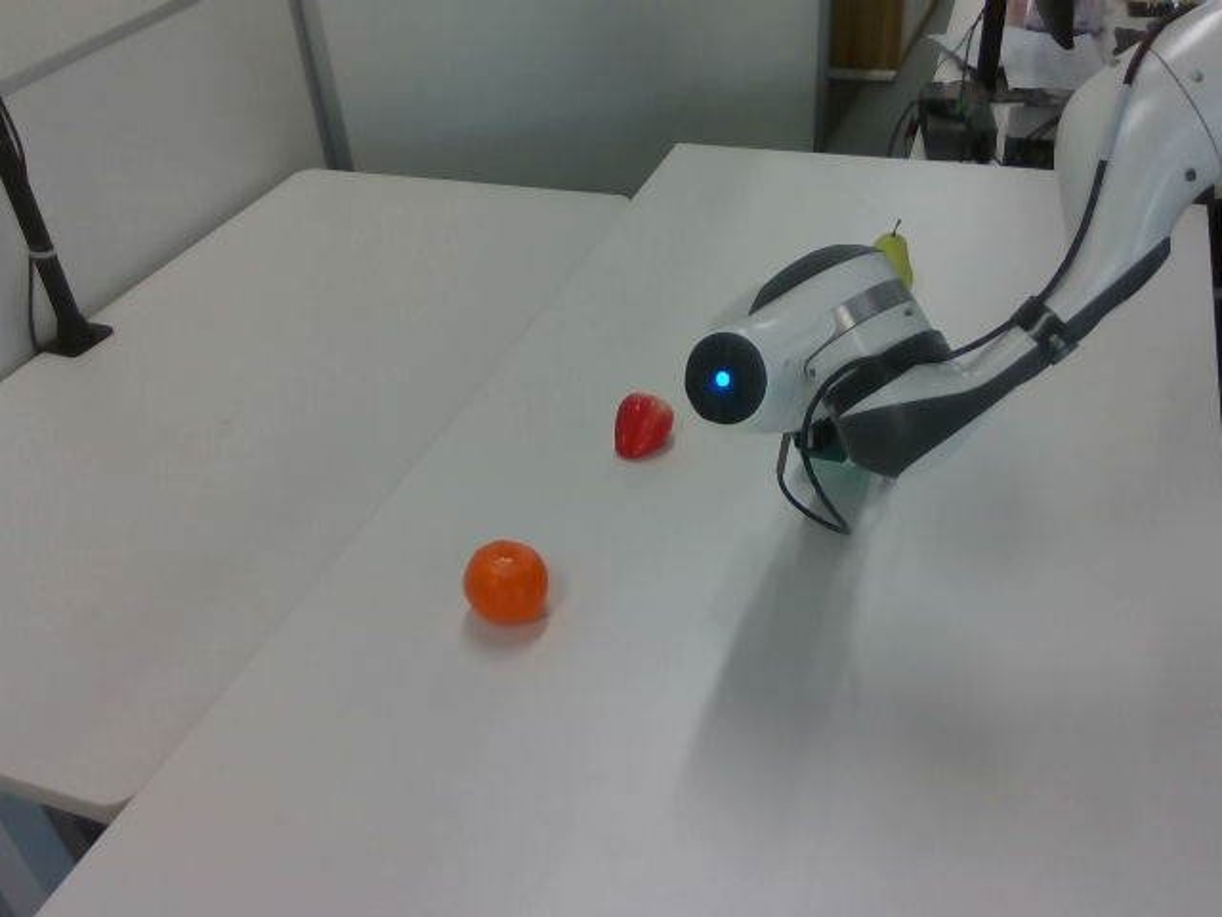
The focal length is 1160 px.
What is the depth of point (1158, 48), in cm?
76.2
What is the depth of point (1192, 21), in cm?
75.9
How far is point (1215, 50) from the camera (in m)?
0.74
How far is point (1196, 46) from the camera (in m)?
0.75
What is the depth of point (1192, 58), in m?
0.74
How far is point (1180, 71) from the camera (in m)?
0.75
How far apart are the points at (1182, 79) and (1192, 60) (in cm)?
1.3
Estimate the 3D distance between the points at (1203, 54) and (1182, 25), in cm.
3.3
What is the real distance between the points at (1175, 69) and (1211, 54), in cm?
2.2
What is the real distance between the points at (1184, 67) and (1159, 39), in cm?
3.4
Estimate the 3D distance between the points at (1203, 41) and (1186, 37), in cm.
1.2
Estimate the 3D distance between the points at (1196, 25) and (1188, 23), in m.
0.007
